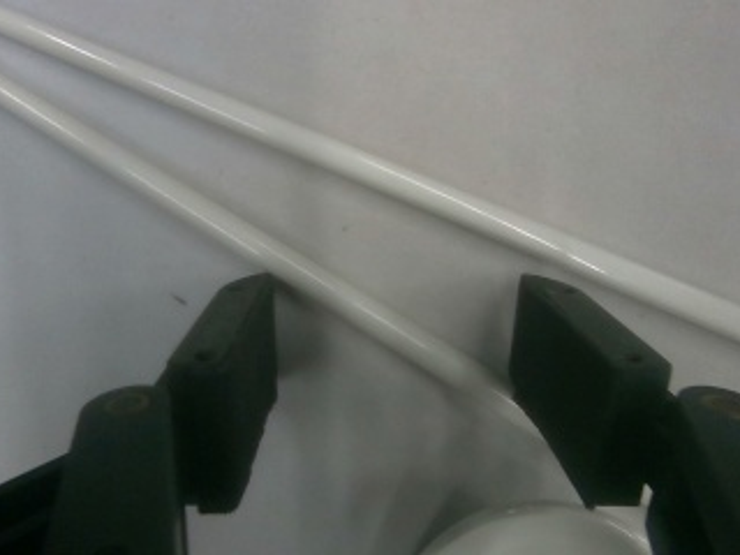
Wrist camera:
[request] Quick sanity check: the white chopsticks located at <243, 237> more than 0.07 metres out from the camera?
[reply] Yes.
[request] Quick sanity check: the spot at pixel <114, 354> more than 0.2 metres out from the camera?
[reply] No.
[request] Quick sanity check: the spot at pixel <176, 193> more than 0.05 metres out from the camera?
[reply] Yes.
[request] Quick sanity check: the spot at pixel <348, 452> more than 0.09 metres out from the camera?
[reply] Yes.
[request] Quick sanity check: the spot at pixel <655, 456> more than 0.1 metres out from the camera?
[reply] No.
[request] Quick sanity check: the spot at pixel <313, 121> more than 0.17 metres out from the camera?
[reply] No.
